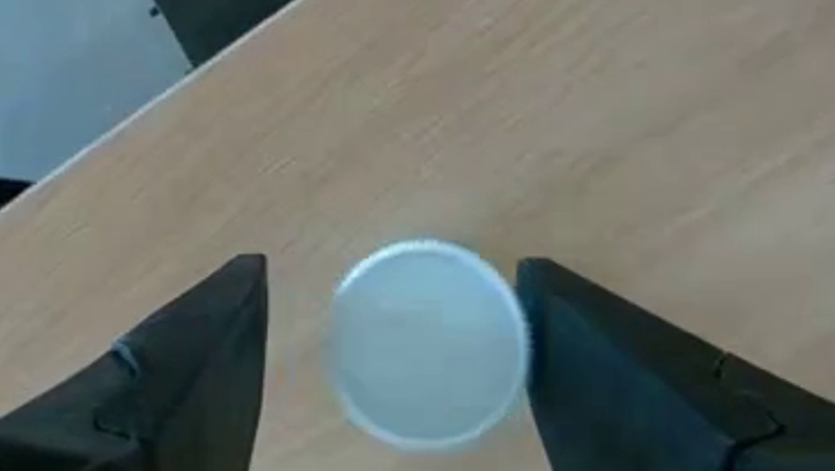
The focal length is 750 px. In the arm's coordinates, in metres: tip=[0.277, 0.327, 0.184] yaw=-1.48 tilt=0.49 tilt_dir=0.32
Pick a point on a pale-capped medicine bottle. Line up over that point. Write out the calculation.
Pale-capped medicine bottle: pixel (430, 340)
Going straight down, the gripper lands at: (406, 293)
Error right in the picture: about 0.004 m
Error up in the picture: about -0.005 m
Picture right, in the arm's axes = (cos(yaw), sin(yaw)) = (cos(-1.48), sin(-1.48)) = (0.091, -0.996)
Picture up, in the arm's axes = (-sin(yaw), cos(yaw)) = (0.996, 0.091)
Move = error right * picture right + error up * picture up = 0.004 * (0.091, -0.996) + (-0.005) * (0.996, 0.091) = (-0.005, -0.004) m
Target = tip + move = (0.277, 0.327) + (-0.005, -0.004) = (0.272, 0.323) m
Length of the move = sqrt((-0.005)^2 + (-0.004)^2) = 0.006 m
Lined up before moving (within 0.02 m)? 0.006 < 0.02, so yes
